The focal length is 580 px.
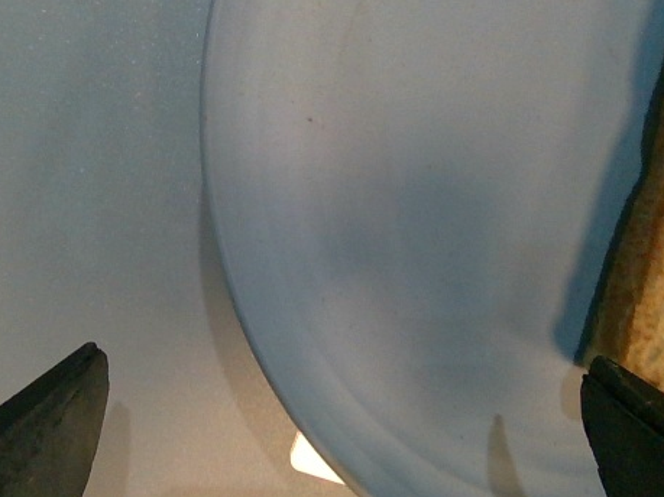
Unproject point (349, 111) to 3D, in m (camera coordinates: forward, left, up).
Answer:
(0.134, -0.004, 0.031)

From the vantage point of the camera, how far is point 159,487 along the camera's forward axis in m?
0.141

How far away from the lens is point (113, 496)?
139mm

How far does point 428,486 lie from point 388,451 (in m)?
0.013

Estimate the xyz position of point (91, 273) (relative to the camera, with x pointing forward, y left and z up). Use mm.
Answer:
(136, 58, -6)

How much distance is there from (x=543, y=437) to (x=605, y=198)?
0.060 m

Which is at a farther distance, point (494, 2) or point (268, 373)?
point (494, 2)

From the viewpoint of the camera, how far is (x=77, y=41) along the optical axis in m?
0.133

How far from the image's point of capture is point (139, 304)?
138 millimetres

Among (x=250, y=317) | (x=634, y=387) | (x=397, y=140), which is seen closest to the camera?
(x=634, y=387)

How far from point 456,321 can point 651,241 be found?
0.046m

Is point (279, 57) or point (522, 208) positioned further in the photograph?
point (522, 208)

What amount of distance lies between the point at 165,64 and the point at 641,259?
0.386 feet

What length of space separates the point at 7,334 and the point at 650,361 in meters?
0.147

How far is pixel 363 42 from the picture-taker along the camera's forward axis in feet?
0.436

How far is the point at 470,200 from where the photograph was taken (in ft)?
0.469

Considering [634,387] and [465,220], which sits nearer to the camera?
[634,387]

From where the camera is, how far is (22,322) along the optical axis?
0.440 ft

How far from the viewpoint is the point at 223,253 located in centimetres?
11.6

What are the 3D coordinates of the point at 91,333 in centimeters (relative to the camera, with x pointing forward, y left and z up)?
(13.6, 5.8, -2.1)

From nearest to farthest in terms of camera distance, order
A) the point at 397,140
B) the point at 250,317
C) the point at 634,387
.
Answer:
1. the point at 634,387
2. the point at 250,317
3. the point at 397,140

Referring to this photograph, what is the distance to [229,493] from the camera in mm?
144
